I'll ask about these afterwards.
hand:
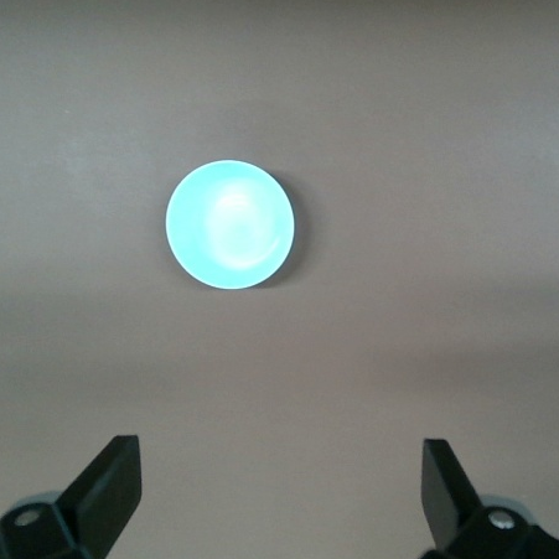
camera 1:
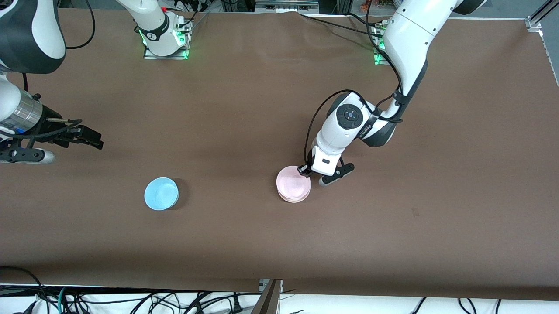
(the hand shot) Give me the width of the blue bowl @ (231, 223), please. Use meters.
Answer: I'd say 0.125m.
